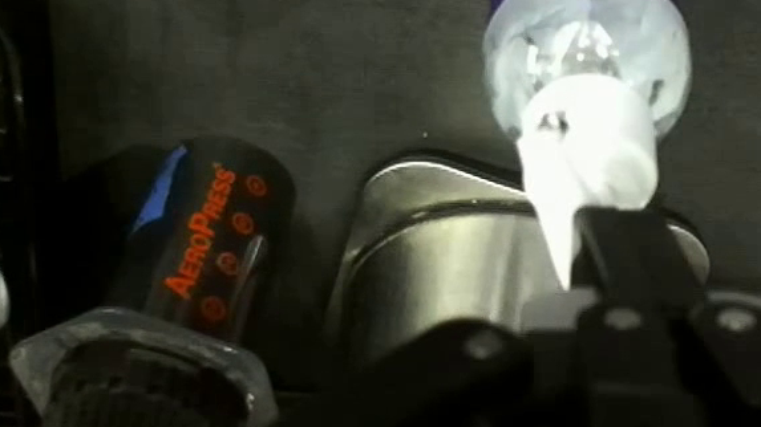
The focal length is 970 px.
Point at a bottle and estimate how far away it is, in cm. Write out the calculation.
Location: (587, 47)
Endpoints: (485, 40), (675, 4)
Apparent span = √((675 - 485)² + (40 - 4)²) = 193 px
Actual span ≈ 4.3 cm
Depth = focal length × actual span / apparent span = 970 × 4.3 / 193 = 21.6 cm
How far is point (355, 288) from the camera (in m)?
0.456
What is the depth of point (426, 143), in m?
0.430
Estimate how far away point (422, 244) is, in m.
0.431
